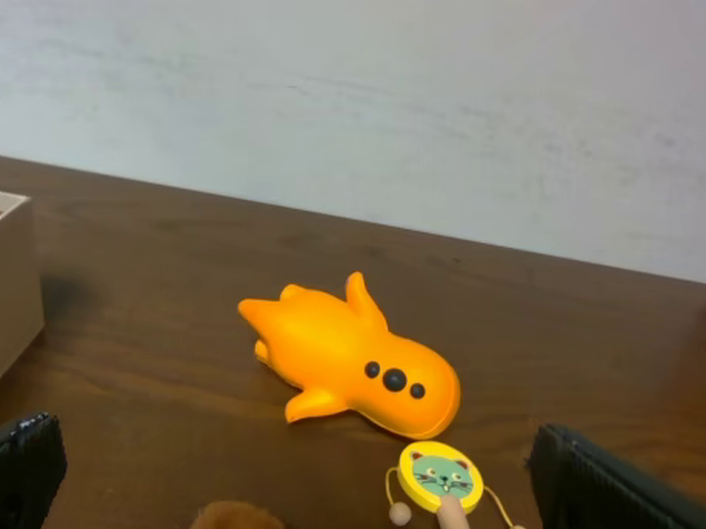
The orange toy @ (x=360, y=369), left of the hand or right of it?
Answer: right
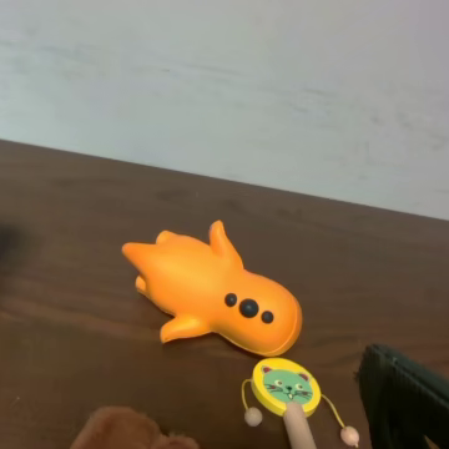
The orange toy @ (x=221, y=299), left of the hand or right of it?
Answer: right
